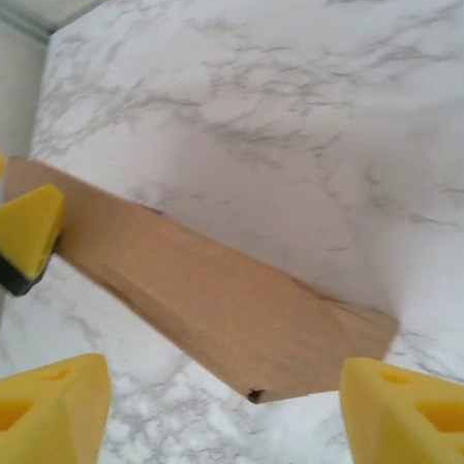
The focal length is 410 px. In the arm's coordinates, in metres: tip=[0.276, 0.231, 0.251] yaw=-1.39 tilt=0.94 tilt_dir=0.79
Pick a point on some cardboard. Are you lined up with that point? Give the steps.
Cardboard: pixel (277, 339)
Spot straight below the gripper: (445, 354)
Error right in the picture ≈ -0.037 m
Error up in the picture ≈ 0.009 m
Picture right, in the arm's axes = (cos(yaw), sin(yaw)) = (cos(-1.39), sin(-1.39)) = (0.180, -0.984)
Picture up, in the arm's axes = (-sin(yaw), cos(yaw)) = (0.984, 0.180)
Move = error right * picture right + error up * picture up = -0.037 * (0.180, -0.984) + 0.009 * (0.984, 0.180) = (0.002, 0.038) m
New position = tip + move = (0.276, 0.231) + (0.002, 0.038) = (0.278, 0.269) m
Length of the move = sqrt(0.002^2 + 0.038^2) = 0.038 m
Lined up (within 0.02 m)? 0.038 >= 0.02, so no
